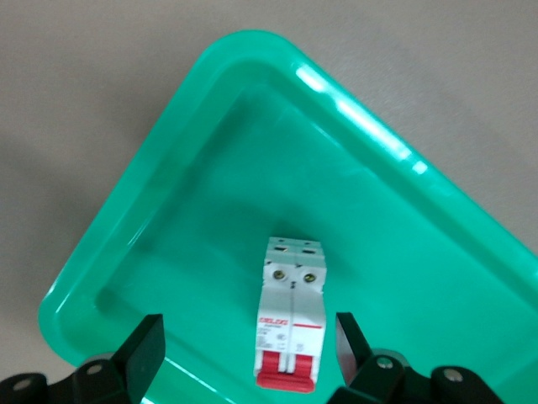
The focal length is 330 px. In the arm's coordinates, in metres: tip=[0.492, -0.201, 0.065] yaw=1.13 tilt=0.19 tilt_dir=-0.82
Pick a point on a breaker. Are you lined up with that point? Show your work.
Breaker: pixel (290, 324)
Going straight down, the gripper lands at: (261, 259)
Offset right in the picture: about 0.021 m
Offset up in the picture: about -0.001 m
Picture right, in the arm's axes = (cos(yaw), sin(yaw)) = (cos(1.13), sin(1.13)) = (0.427, 0.904)
Picture up, in the arm's axes = (-sin(yaw), cos(yaw)) = (-0.904, 0.427)
Move = offset right * picture right + offset up * picture up = 0.021 * (0.427, 0.904) + (-0.001) * (-0.904, 0.427) = (0.010, 0.019) m
Target = tip + move = (0.492, -0.201) + (0.010, 0.019) = (0.502, -0.182) m
Length of the move = sqrt(0.010^2 + 0.019^2) = 0.021 m
Lined up (within 0.02 m)? 0.021 >= 0.02, so no
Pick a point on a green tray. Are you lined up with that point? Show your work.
Green tray: pixel (210, 127)
Going straight down, the gripper lands at: (261, 259)
Offset right in the picture: about -0.031 m
Offset up in the picture: about 0.092 m
Picture right, in the arm's axes = (cos(yaw), sin(yaw)) = (cos(1.13), sin(1.13)) = (0.427, 0.904)
Picture up, in the arm's axes = (-sin(yaw), cos(yaw)) = (-0.904, 0.427)
Move = offset right * picture right + offset up * picture up = -0.031 * (0.427, 0.904) + 0.092 * (-0.904, 0.427) = (-0.096, 0.011) m
Target = tip + move = (0.492, -0.201) + (-0.096, 0.011) = (0.396, -0.190) m
Length of the move = sqrt((-0.096)^2 + 0.011^2) = 0.097 m
Lined up (within 0.02 m)? 0.097 >= 0.02, so no
